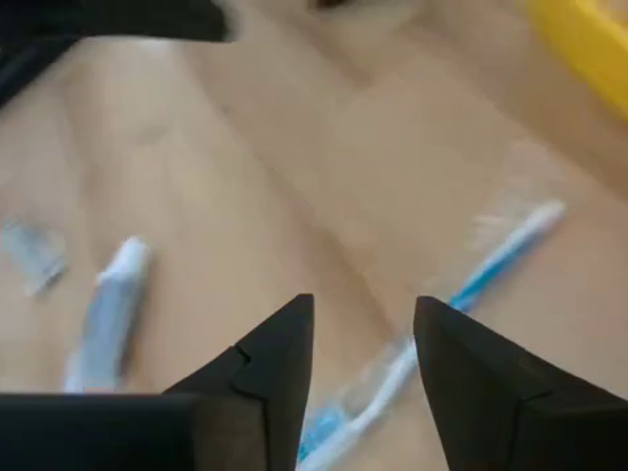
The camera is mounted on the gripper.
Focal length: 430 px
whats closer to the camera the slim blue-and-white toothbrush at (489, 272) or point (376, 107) slim blue-and-white toothbrush at (489, 272)
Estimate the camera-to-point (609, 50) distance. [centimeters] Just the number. 15.6
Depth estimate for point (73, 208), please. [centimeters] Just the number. 34.0
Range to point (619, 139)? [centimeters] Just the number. 18.2
